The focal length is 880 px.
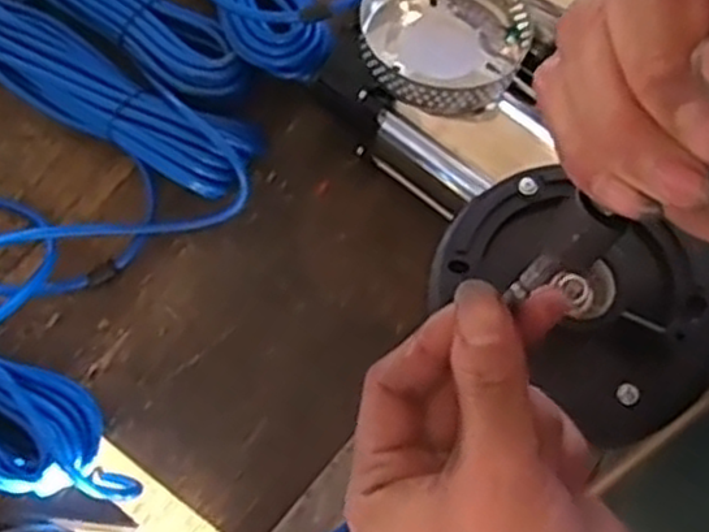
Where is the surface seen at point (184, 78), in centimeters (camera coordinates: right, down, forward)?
(-12.3, -13.4, 62.6)

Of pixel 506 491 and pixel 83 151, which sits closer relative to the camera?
pixel 506 491

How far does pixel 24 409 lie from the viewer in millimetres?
561

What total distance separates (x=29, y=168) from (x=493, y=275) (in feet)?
1.427

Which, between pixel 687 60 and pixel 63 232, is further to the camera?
pixel 63 232

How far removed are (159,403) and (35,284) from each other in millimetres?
119

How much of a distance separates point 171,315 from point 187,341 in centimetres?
2.3

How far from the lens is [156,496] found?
0.597 m

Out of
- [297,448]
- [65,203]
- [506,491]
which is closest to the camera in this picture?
[506,491]

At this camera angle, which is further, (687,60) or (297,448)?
(297,448)

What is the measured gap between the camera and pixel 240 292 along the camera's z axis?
629mm

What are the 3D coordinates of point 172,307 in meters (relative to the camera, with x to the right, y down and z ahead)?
(-0.132, 0.030, 0.628)

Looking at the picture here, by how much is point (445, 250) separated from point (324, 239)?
270 mm

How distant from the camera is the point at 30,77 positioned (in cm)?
63.5

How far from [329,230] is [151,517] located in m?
0.234

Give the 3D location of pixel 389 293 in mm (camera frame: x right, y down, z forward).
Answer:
(24, 20, 624)

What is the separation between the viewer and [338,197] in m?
0.642

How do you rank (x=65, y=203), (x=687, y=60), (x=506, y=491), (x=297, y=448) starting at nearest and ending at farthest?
1. (x=687, y=60)
2. (x=506, y=491)
3. (x=297, y=448)
4. (x=65, y=203)

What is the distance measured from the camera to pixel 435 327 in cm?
29.0

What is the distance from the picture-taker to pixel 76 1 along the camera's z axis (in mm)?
656

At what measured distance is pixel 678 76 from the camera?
0.184 metres

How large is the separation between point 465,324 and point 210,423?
368 mm

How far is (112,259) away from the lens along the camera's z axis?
2.070 ft
